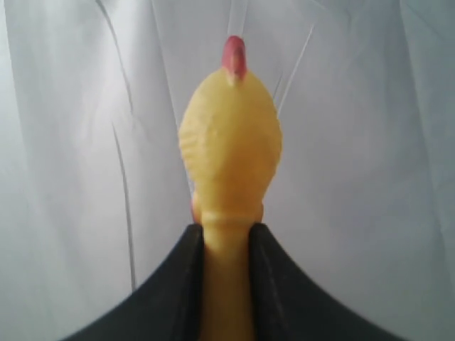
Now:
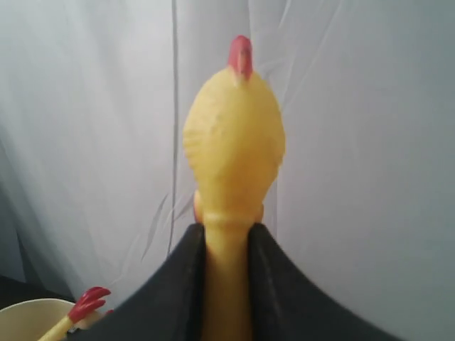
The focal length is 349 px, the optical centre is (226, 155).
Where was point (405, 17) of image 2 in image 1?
[304, 177]
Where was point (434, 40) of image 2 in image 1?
[330, 191]
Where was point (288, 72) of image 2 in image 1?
hidden
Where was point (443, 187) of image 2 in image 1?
[375, 307]
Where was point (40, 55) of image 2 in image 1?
[0, 243]
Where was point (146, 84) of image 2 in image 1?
[104, 256]
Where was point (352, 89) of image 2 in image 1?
[281, 235]
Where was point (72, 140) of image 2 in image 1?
[32, 321]
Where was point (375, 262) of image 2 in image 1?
out of view
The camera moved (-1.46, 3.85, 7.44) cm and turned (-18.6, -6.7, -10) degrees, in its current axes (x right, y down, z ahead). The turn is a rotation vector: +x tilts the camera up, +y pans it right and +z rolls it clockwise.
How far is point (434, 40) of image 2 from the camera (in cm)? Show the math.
Same point in image 1: (330, 191)
Lens distortion: small
Without the rotation = (330, 191) rotated by (18.6, 6.7, 10) degrees = (380, 98)
Disparity in y = 98 - 40 = 58 px
Pixels from centre = 98 - 155 = -57 px
Depth = (focal length * move down - pixels from centre * move ahead) / disparity = (349 * 3.85 - (-57) * 7.44) / 58 = (1343.65 - (-424.08)) / 58 = 1767.73 / 58 = 30.5 cm
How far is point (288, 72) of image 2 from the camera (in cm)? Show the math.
Same point in image 1: hidden, so can't triangulate
Depth by eye: about 37.1 cm
